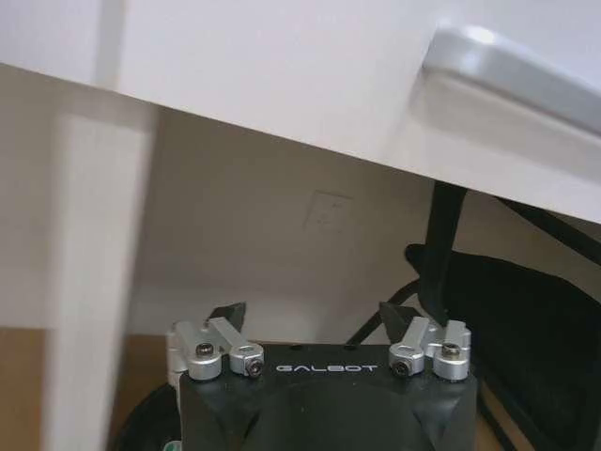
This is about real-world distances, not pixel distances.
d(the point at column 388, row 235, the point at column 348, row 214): 12.5 centimeters.
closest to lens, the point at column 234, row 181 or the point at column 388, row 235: The point at column 234, row 181.
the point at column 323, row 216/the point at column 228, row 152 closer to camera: The point at column 228, row 152.
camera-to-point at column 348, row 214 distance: 79.9 centimeters.
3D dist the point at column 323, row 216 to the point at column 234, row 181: 20.6 centimeters.
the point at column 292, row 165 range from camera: 71.4 centimeters.
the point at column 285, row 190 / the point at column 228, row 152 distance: 13.6 centimeters.
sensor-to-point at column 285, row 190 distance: 73.2 centimeters.
